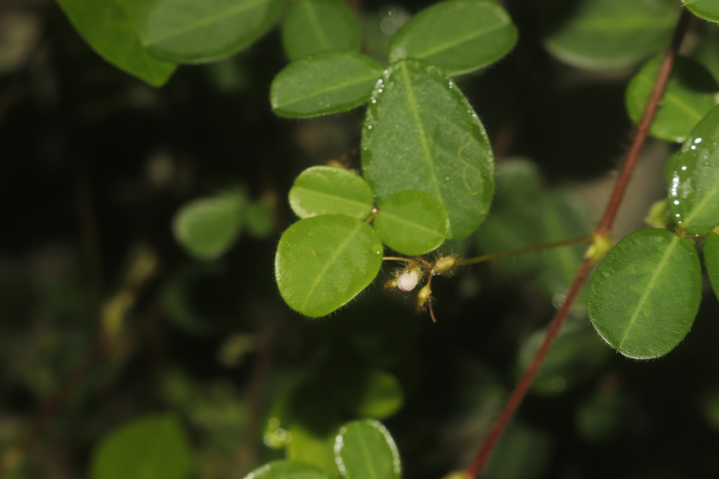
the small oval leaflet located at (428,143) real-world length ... 2.0 cm
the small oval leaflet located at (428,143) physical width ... 1.4 cm
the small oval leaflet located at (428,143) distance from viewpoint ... 10.9 cm
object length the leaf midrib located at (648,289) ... 1.3 cm
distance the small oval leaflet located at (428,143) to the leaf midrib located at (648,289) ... 2.8 cm
